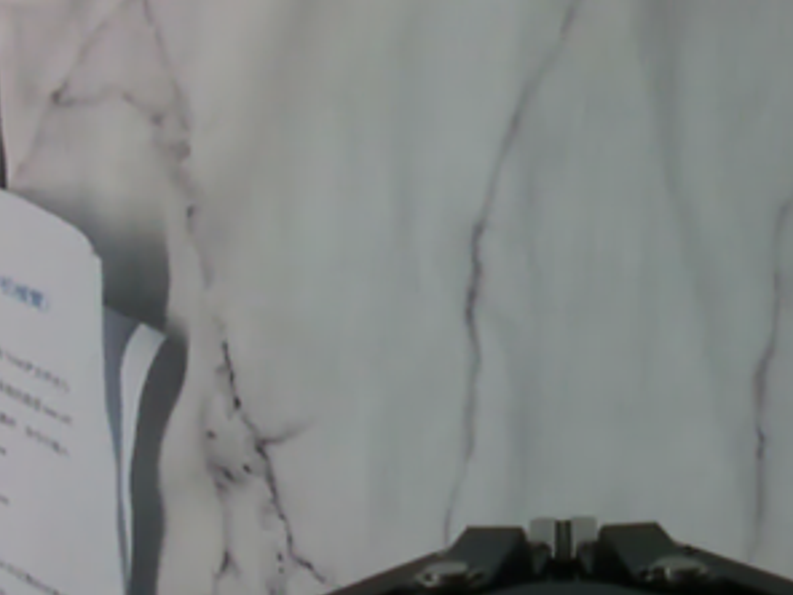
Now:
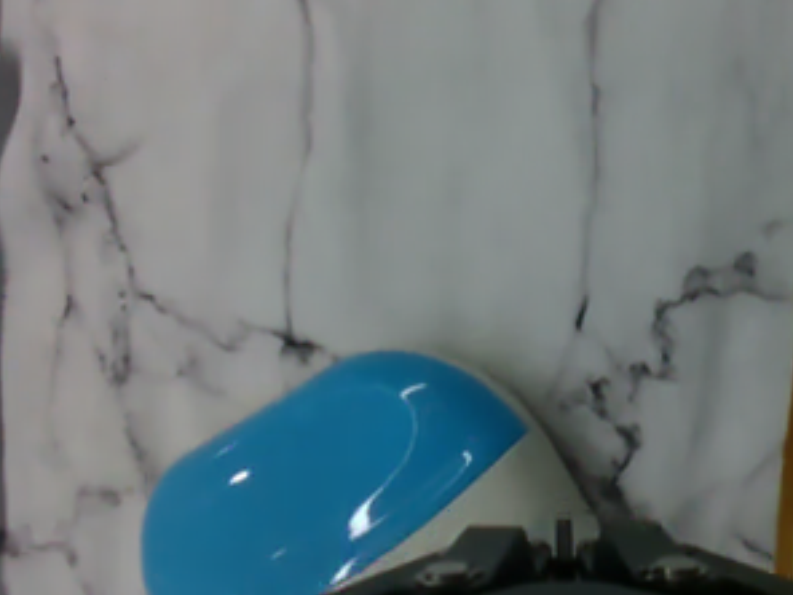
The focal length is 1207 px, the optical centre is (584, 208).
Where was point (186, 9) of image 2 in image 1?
[354, 314]
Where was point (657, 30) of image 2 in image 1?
out of view
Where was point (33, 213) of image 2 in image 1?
[195, 478]
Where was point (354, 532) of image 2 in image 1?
out of view
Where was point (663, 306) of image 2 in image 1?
out of view
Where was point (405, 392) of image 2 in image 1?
out of view
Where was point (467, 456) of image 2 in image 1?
out of view
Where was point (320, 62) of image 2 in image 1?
[485, 378]
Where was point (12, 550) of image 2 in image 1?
out of view
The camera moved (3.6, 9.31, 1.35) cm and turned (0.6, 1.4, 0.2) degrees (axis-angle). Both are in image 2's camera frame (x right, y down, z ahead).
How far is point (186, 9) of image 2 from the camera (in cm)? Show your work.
In image 1: (354, 314)
Lens distortion: small
Without the rotation = (354, 314) rotated by (-0.6, -1.4, -0.2) degrees = (323, 328)
Shift in y = 328 - 9 = 319 px
Pixels from centre = 328 - 208 = 120 px
Depth = (focal length * move down - pixels from centre * move ahead) / shift = (1207 * 9.31 - 120 * 1.35) / 319 = (11237.17 - 162) / 319 = 11075.17 / 319 = 34.7 cm
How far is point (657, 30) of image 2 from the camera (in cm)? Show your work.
In image 1: out of view, so can't triangulate
Estimated depth ≈ 29.4 cm
